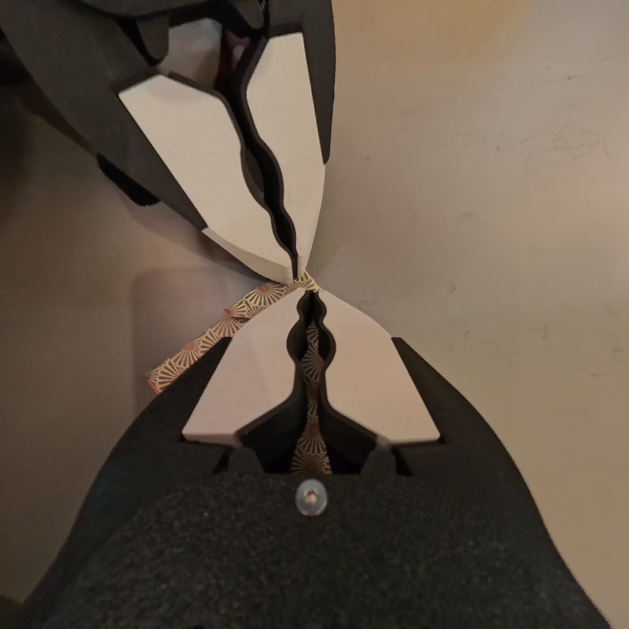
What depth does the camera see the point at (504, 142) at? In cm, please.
About 17.1 cm from the camera.

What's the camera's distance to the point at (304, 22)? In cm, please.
8.6 cm or so.

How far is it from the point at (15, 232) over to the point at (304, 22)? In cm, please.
Looks like 18.1 cm.

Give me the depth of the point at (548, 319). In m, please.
That's 0.152 m.

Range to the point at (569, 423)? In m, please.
Roughly 0.142 m.

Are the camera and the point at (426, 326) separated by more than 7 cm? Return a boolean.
True

